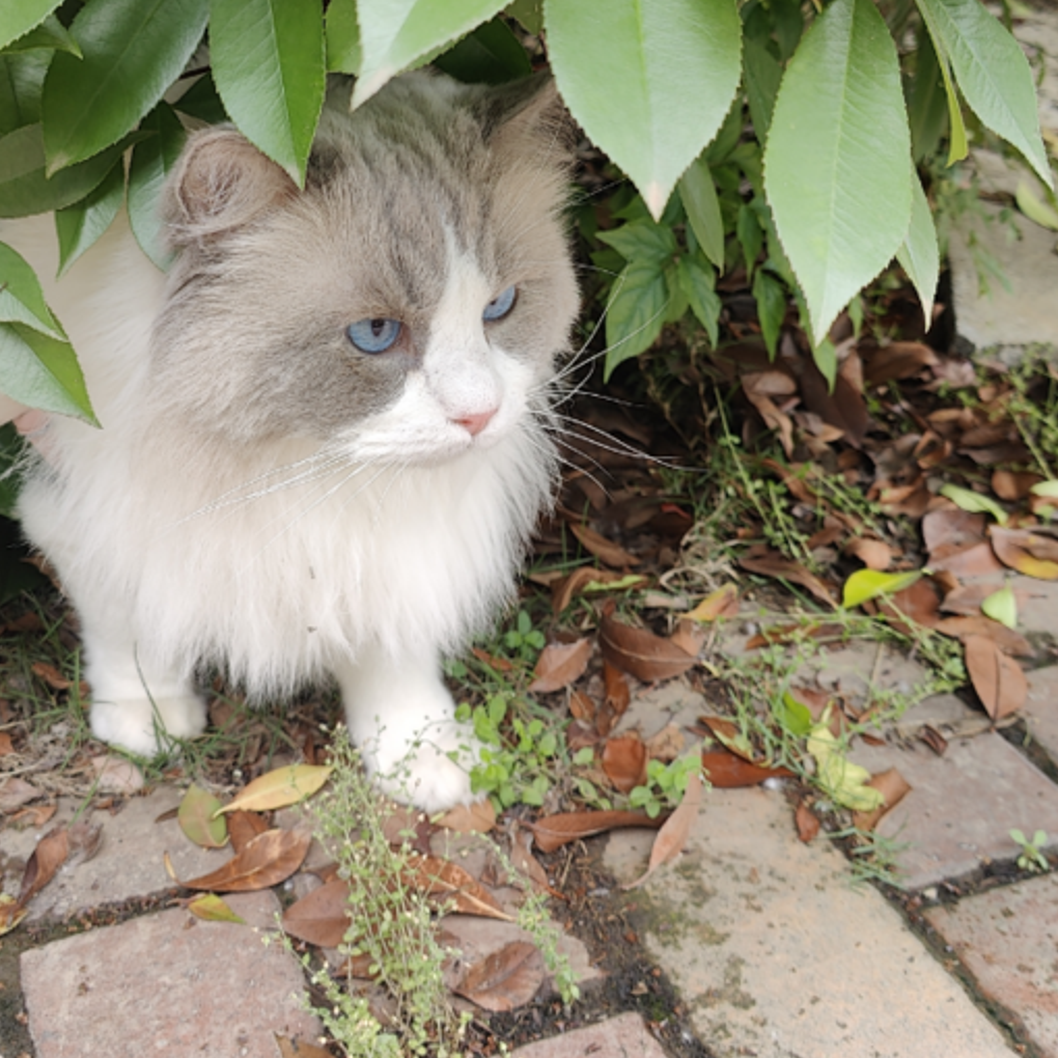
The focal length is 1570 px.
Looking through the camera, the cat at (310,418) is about 50.9 centimeters away.
